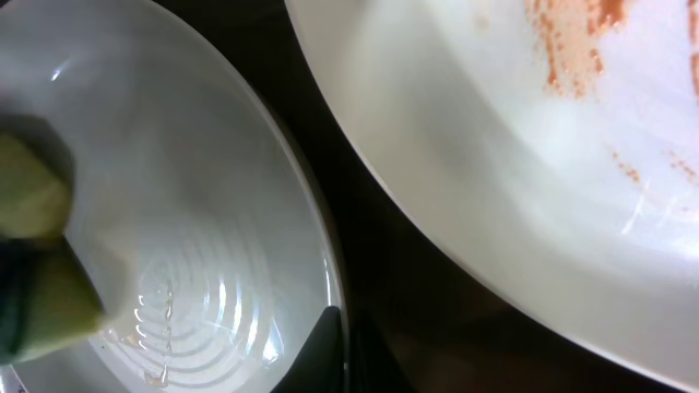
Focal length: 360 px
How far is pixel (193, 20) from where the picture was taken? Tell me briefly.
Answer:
Somewhere near 10.9 centimetres.
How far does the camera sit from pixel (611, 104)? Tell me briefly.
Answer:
6.6 centimetres.
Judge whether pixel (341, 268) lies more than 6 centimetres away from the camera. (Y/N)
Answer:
Y
